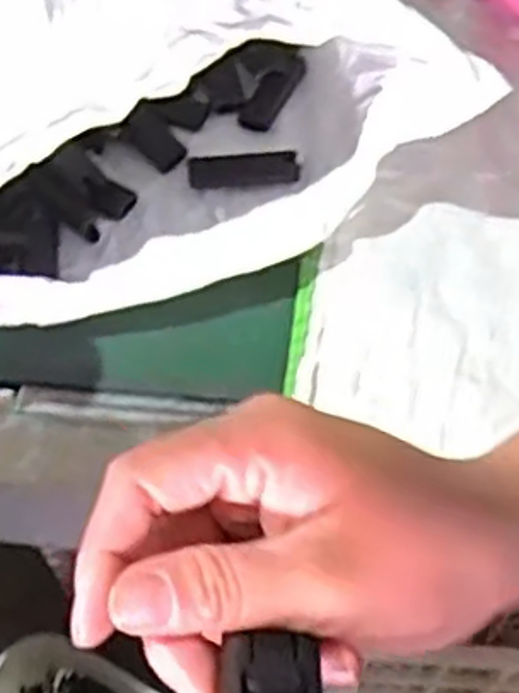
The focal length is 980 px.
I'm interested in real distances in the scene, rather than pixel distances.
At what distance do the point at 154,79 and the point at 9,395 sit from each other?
0.725 ft

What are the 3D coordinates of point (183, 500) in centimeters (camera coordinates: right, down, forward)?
(-2.1, 4.2, 26.8)

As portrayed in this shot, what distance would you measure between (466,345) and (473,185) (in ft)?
0.44

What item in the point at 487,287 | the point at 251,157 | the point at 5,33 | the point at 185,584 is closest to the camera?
the point at 185,584

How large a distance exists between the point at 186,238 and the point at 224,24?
0.15m

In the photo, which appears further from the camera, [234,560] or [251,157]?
[251,157]

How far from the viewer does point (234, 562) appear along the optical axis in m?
0.26

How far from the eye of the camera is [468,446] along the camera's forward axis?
56.7 centimetres

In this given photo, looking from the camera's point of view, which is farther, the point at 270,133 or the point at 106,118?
the point at 270,133

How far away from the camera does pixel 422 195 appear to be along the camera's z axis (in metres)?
0.67

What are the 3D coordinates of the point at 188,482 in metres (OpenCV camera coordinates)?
(-0.019, 0.037, 0.268)

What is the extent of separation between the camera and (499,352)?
0.60 meters

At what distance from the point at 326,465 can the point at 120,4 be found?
1.281 feet

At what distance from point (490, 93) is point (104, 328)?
272mm

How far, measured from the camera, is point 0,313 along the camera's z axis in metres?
0.59

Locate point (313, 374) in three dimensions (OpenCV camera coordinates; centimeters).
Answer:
(3.1, 1.6, 58.2)

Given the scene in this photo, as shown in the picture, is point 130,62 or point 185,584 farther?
point 130,62

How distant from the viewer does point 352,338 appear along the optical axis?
1.922ft

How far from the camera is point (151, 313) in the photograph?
62.0 cm

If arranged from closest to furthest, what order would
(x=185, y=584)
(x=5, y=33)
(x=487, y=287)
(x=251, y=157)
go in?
(x=185, y=584) → (x=5, y=33) → (x=487, y=287) → (x=251, y=157)

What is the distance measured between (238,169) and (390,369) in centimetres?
20.2

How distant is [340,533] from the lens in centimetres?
26.2

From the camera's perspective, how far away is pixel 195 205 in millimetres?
676
